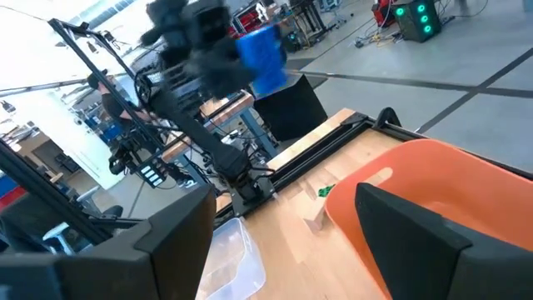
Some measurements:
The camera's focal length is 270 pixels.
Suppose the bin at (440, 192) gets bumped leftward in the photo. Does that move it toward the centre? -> yes
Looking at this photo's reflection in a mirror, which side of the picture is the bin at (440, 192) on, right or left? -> left
